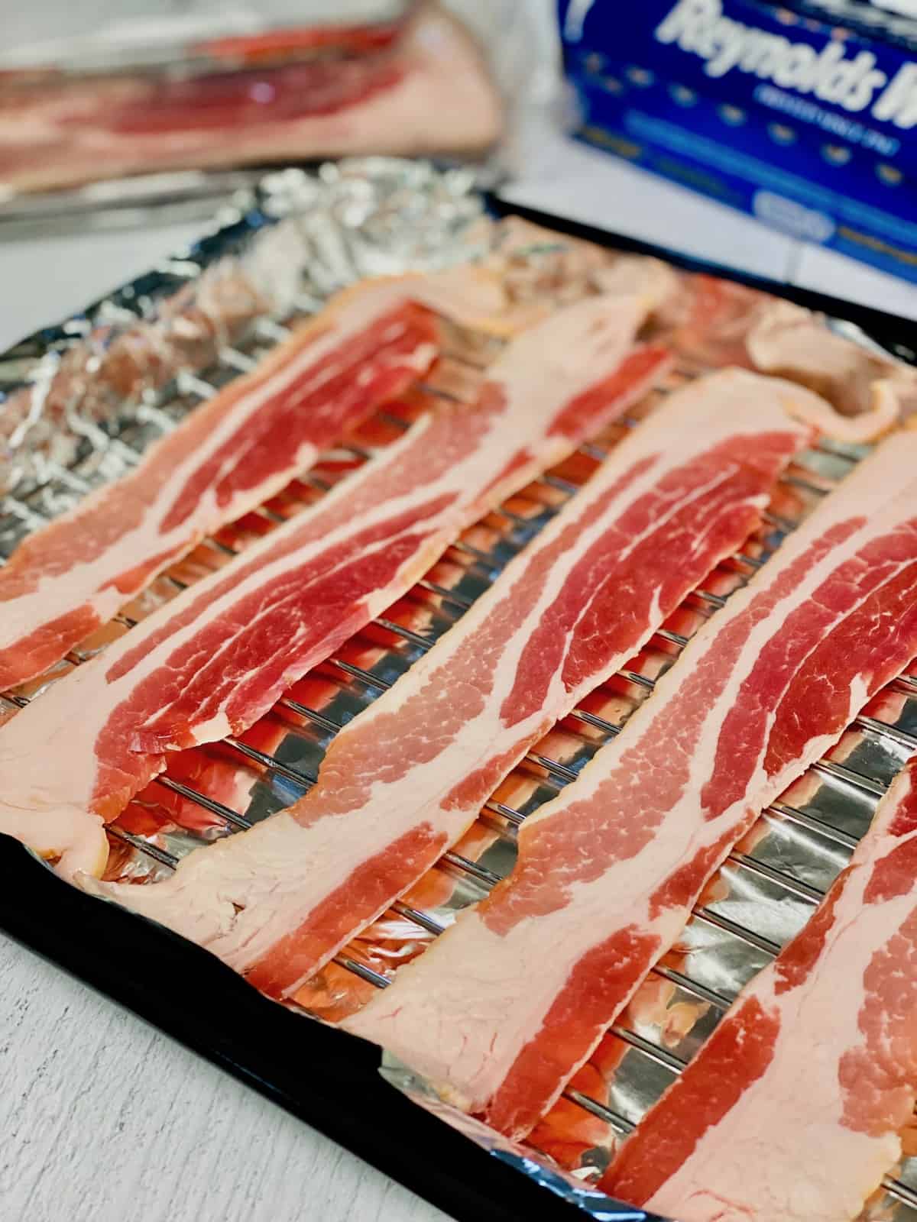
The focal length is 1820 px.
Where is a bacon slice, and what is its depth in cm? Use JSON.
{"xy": [488, 688], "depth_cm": 42.8}
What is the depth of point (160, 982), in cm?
36.9
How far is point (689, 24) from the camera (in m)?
0.57
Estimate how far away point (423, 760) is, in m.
0.41
